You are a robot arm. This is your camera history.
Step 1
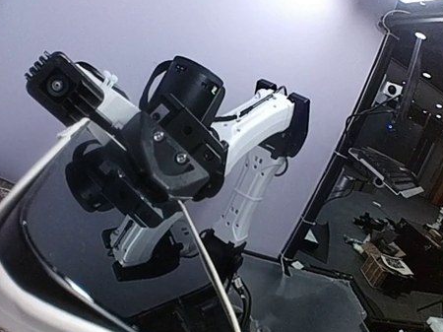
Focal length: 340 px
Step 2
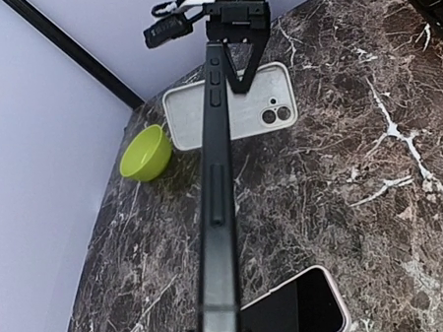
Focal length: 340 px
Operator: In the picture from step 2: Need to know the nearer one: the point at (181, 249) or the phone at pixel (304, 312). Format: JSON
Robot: {"result": "phone at pixel (304, 312)"}
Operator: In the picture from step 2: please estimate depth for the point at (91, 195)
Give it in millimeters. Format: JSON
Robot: {"result_mm": 745}
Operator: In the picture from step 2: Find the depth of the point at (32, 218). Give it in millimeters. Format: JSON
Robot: {"result_mm": 600}
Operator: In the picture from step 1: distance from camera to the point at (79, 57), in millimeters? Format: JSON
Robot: {"result_mm": 739}
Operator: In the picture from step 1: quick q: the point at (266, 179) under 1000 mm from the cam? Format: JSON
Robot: {"result": true}
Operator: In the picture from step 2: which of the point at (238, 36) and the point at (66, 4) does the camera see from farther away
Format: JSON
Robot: {"result": "point at (66, 4)"}
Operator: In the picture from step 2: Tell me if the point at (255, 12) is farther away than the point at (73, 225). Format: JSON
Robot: {"result": false}
